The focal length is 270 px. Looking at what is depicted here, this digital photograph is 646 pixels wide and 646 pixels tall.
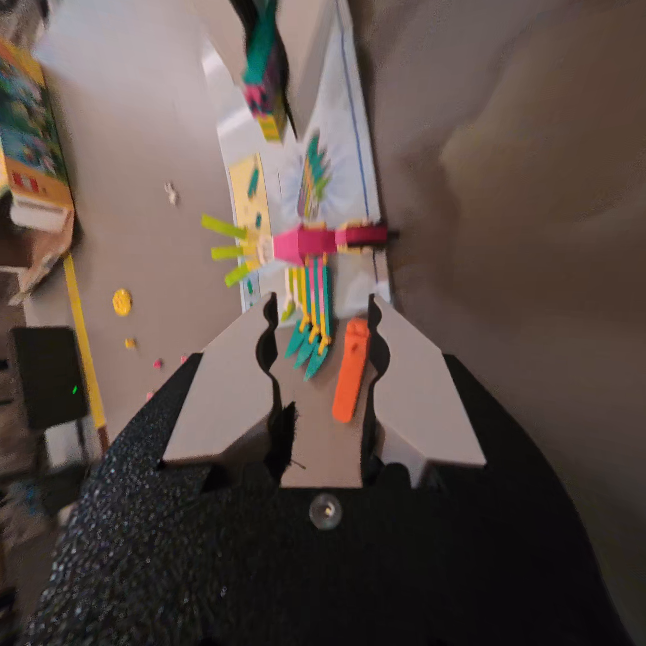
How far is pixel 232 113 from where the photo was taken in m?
0.236

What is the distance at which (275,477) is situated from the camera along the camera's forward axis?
220 millimetres

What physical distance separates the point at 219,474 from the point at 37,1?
3.426 metres

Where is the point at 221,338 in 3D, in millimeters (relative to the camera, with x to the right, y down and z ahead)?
(-37, 6, 100)

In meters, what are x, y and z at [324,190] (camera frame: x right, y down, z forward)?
(0.001, -0.097, 0.199)

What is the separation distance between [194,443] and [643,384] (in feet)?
0.628

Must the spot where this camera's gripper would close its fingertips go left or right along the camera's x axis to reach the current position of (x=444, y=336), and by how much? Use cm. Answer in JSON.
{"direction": "right", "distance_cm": 7.4}

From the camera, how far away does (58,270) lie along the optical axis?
391 millimetres

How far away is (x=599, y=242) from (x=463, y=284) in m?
0.062

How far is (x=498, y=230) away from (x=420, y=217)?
44mm

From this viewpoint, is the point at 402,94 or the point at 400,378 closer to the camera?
the point at 400,378

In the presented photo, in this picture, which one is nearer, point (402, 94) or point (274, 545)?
point (274, 545)

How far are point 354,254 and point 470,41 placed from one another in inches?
5.39

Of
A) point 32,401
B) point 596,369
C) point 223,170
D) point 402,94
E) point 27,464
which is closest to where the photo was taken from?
point 596,369

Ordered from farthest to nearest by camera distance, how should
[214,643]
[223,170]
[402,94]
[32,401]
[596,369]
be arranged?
[32,401] > [223,170] > [402,94] > [596,369] > [214,643]

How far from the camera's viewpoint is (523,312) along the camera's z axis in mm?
148

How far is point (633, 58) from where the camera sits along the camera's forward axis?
0.421 feet

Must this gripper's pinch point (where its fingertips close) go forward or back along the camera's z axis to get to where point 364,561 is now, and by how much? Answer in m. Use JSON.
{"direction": "back", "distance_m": 0.108}

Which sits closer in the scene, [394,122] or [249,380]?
[249,380]

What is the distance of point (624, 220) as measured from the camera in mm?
130

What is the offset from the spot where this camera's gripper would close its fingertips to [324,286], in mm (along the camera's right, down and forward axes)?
(1, -10, 34)

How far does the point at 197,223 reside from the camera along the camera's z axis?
0.859 feet

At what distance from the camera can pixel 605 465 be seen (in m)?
0.133

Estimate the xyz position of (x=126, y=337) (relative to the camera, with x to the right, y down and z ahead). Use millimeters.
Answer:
(-231, 17, 318)

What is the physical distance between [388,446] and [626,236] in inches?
6.28

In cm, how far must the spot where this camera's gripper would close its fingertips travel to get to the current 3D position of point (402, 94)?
14.5

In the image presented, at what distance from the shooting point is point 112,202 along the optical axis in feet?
1.073
